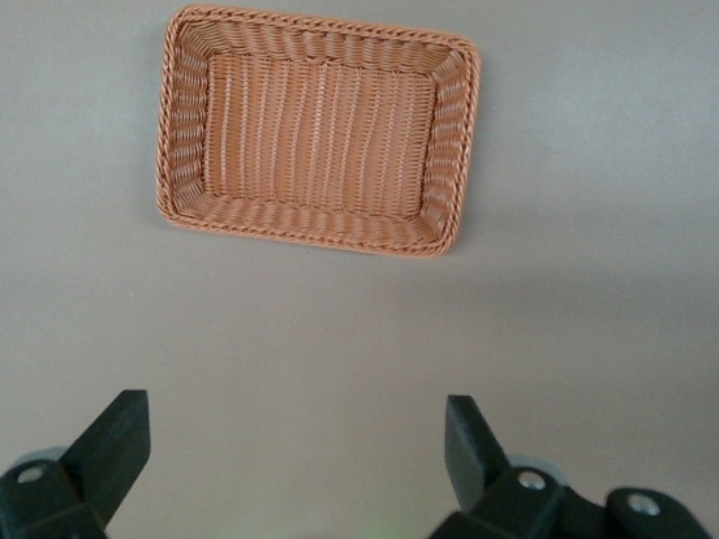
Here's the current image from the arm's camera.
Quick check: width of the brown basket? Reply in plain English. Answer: About 24.4 cm.
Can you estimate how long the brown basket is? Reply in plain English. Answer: Approximately 34.5 cm.
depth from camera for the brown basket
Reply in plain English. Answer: 61.3 cm from the camera.
